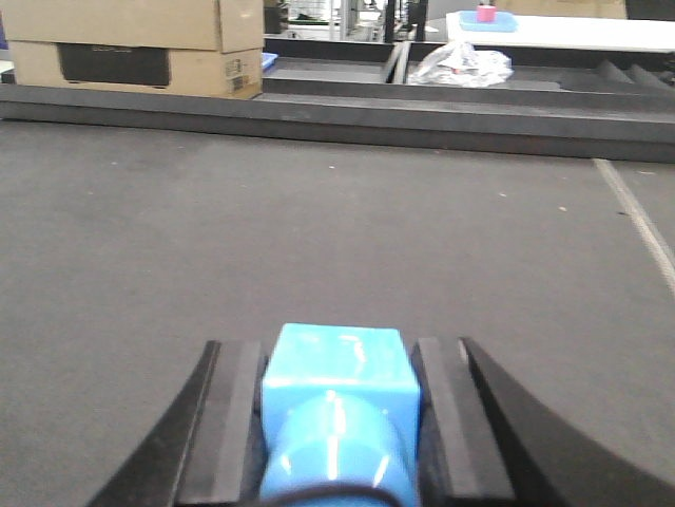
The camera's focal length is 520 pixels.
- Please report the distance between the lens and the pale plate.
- Not in this picture
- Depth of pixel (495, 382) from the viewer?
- 9.7 centimeters
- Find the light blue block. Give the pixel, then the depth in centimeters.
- (335, 370), 10.5 centimeters
